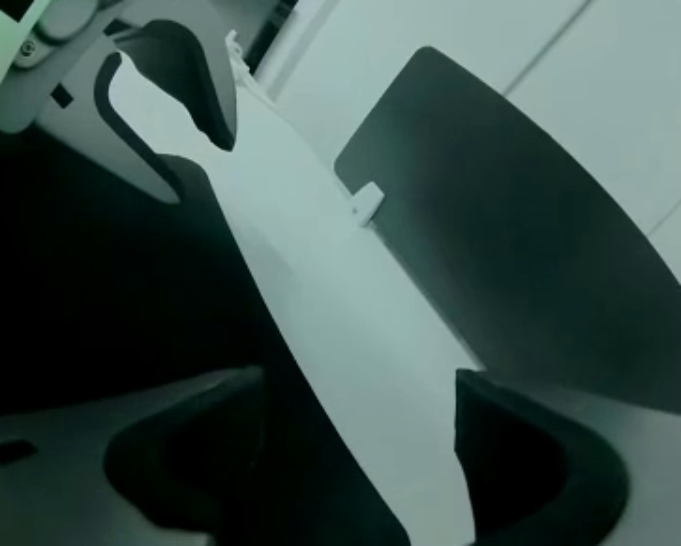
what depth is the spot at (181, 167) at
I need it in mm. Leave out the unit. 251
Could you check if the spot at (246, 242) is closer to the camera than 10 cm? no
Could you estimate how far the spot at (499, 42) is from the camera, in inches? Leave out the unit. 13
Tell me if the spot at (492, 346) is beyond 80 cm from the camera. no
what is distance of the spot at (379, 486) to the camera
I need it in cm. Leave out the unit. 19
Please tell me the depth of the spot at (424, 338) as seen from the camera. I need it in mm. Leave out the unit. 339
